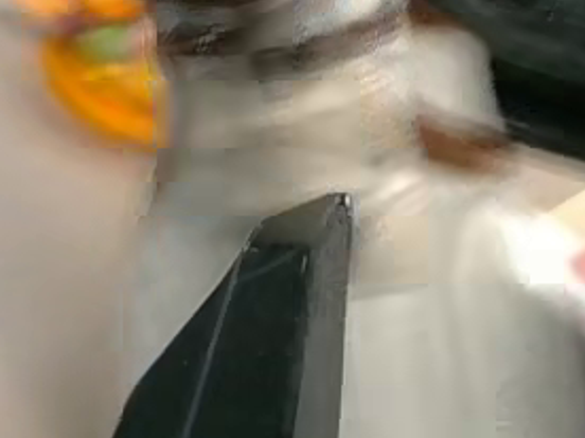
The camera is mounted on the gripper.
> What's farther from the viewpoint: the surface at (92, 128) or the surface at (550, 119)? Use a full sentence.
Of the surface at (92, 128) and the surface at (550, 119), the more distant from the viewpoint is the surface at (92, 128).
> For my depth test, please say which of the surface at (535, 140) and the surface at (117, 20) is the farther object. Use a full sentence.
Looking at the surface at (535, 140) and the surface at (117, 20), the one further back is the surface at (117, 20).
> camera distance: the surface at (34, 51) less than the surface at (560, 104)?
No.
> Find the distance between the surface at (550, 119) and the surface at (560, 104). Use a full sentence.
The real-world distance between the surface at (550, 119) and the surface at (560, 104) is approximately 3 mm.
